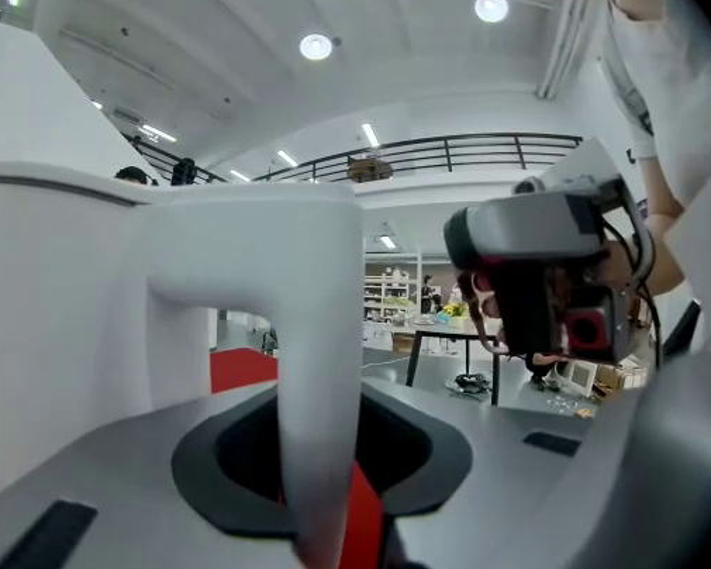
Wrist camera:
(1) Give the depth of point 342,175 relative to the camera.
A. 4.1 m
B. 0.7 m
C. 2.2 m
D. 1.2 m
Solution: A.
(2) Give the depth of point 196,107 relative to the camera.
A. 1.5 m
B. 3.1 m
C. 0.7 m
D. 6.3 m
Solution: B.
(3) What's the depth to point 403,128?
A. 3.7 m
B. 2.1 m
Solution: A.
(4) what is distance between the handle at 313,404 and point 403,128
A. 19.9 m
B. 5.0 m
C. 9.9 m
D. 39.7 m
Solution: B.
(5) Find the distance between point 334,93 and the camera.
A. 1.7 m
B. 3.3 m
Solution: B.
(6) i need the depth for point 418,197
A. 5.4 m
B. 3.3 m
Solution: B.
